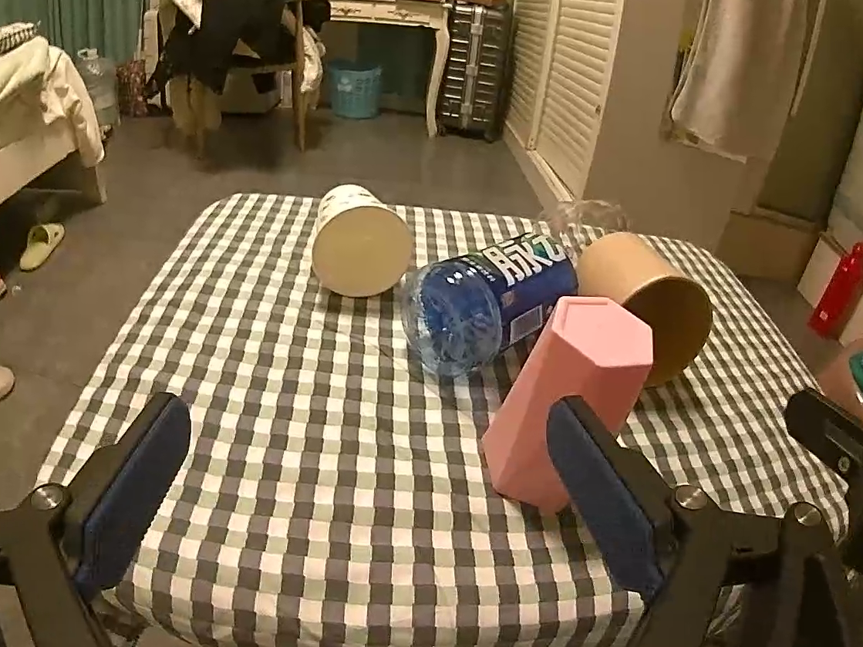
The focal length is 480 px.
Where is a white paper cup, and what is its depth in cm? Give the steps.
Pixel: (358, 250)
Edges: (324, 288), (386, 205)
Size in the image = sqrt((386 - 324)^2 + (288 - 205)^2) = 104 px
Real size ≈ 7.4 cm
Depth = focal length * real size / size in the image = 480 * 7.4 / 104 = 34.2 cm
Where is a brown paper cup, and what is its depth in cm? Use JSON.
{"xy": [654, 302], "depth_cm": 31.0}
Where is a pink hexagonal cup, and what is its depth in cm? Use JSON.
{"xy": [573, 360], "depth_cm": 17.4}
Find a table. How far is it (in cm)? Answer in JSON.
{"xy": [308, 434], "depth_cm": 24.0}
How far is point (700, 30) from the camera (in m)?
0.986
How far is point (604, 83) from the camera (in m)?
1.171
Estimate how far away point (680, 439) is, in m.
0.241
